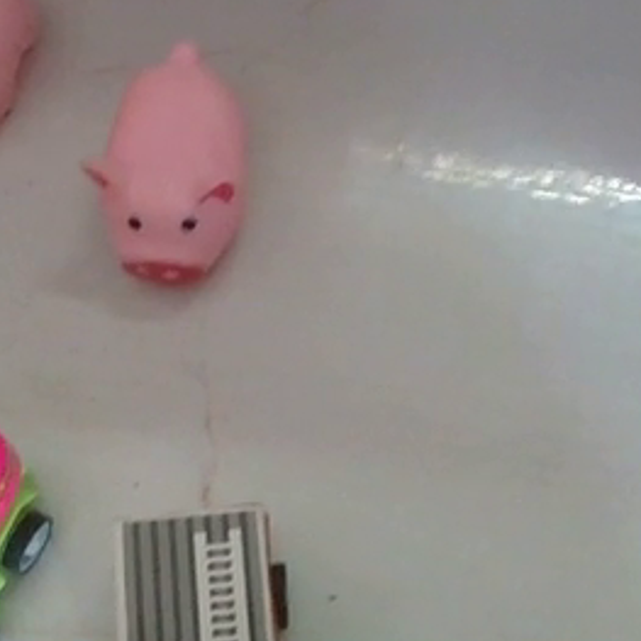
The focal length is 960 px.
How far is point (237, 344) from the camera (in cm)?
21.1
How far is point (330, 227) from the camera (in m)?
0.22
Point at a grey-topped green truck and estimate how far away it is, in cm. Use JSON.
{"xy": [203, 622], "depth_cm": 15.9}
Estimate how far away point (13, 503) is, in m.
0.18
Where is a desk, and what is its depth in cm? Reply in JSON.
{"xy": [552, 181], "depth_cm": 22.2}
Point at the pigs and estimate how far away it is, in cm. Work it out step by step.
Position in the image: (174, 169)
Endpoints: (124, 266), (225, 86)
Span in pixels = √((225 − 124)² + (266 − 86)²) = 206 px
Real span ≈ 4.5 cm
Distance from the camera = focal length × real span / span in pixels = 960 × 4.5 / 206 = 21.0 cm
